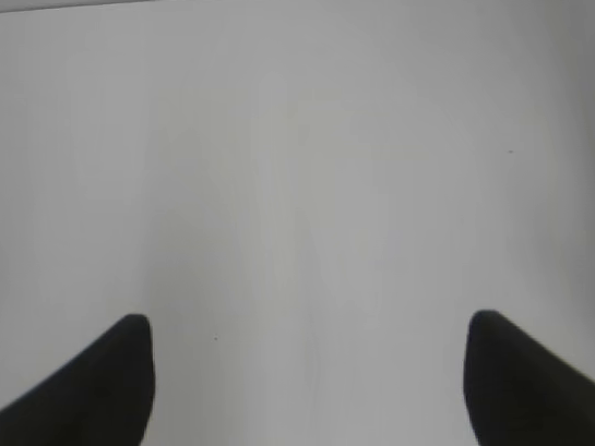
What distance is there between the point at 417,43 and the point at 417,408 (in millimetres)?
294

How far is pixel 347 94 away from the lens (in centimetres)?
44.2

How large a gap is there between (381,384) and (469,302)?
3.42 inches

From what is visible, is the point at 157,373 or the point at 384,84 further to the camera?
the point at 384,84

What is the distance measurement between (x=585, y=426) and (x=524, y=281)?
34.3 cm

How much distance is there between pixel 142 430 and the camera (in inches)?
4.50

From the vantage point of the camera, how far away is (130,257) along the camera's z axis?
0.40 metres

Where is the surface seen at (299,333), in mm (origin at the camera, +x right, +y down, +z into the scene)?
(2, 78, 384)

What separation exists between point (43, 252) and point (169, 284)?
3.83 inches

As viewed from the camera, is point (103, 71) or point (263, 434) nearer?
point (263, 434)

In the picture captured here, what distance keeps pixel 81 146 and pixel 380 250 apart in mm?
248

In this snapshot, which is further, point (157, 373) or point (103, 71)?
point (103, 71)

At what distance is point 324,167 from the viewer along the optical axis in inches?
16.62

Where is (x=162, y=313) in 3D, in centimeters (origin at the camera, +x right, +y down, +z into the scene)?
(-9.6, 6.4, 38.8)

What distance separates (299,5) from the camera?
18.38 inches

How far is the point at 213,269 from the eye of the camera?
15.64 inches

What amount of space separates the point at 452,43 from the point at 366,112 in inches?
4.05

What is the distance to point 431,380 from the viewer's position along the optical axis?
37.6 cm

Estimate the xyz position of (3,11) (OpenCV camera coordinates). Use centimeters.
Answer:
(-25.7, -18.5, 46.6)

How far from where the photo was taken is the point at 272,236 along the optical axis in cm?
40.5

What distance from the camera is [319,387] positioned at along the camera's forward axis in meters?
0.37
